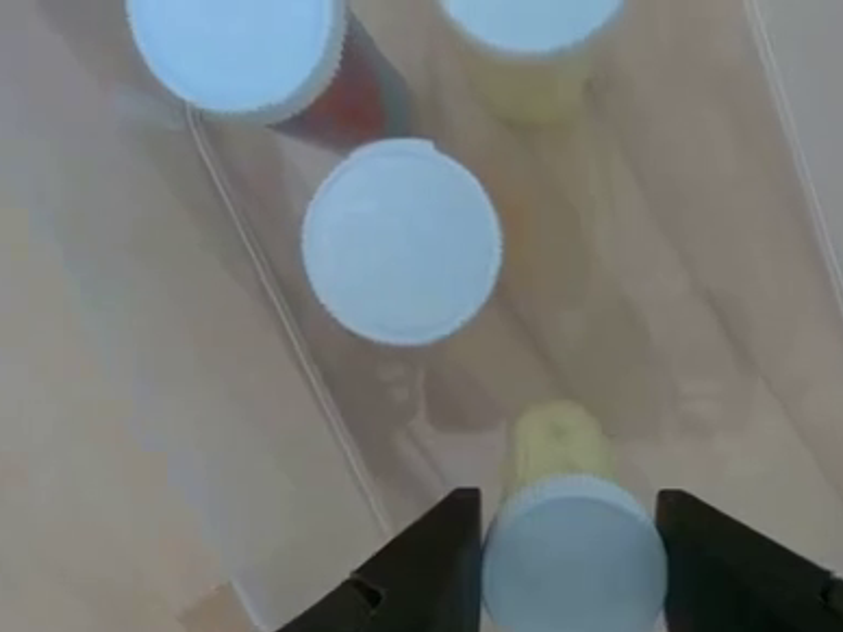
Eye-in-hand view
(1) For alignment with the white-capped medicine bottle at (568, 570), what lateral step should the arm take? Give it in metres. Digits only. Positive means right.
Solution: -0.002
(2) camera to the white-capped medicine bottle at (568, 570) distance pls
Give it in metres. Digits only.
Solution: 0.098
